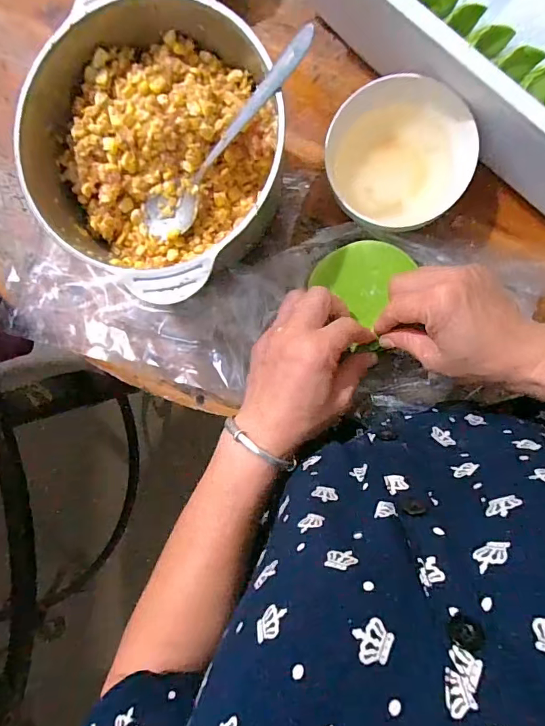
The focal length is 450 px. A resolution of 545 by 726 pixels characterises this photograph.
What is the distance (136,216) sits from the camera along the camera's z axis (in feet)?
1.171

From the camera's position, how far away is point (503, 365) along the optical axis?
28.5cm

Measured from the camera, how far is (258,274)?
1.333 feet

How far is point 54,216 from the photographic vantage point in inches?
12.83

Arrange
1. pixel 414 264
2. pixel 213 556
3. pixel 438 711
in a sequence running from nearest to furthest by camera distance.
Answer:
pixel 438 711
pixel 213 556
pixel 414 264

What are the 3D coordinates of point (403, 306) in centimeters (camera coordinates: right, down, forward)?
(9.1, -4.0, 31.2)

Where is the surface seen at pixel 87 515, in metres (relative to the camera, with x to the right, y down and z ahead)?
(-0.414, 0.342, 0.998)

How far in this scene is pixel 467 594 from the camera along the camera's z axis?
0.178m

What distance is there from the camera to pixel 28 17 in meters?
0.443

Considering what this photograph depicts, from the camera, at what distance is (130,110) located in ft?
1.070

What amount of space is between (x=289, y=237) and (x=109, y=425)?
0.776 m

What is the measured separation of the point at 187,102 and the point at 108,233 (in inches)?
4.63

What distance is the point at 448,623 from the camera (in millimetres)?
171

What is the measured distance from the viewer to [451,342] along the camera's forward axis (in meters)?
0.291

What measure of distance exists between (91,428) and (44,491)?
0.514 feet

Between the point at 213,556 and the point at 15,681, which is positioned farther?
the point at 15,681

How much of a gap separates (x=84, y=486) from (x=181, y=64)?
90.2 centimetres

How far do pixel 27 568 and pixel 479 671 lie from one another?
1.395 feet

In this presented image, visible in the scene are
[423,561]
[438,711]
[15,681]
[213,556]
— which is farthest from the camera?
[15,681]

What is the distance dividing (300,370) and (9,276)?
321mm

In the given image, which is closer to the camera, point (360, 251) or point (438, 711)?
point (438, 711)

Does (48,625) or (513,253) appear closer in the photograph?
(513,253)

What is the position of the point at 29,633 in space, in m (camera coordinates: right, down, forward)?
(-0.234, 0.261, 0.430)
